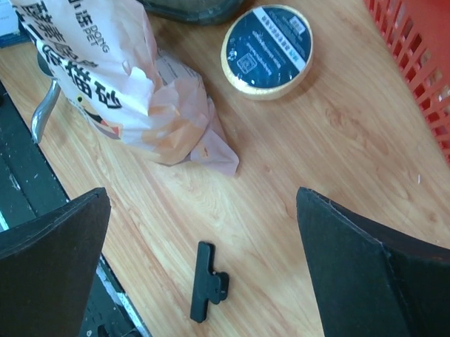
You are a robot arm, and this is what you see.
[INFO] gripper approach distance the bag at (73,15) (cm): 20
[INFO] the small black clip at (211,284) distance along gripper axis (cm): 5
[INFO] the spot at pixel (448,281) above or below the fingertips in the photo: below
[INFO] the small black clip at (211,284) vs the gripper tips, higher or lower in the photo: lower
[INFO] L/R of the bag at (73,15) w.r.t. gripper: left
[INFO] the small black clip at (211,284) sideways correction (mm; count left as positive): -17
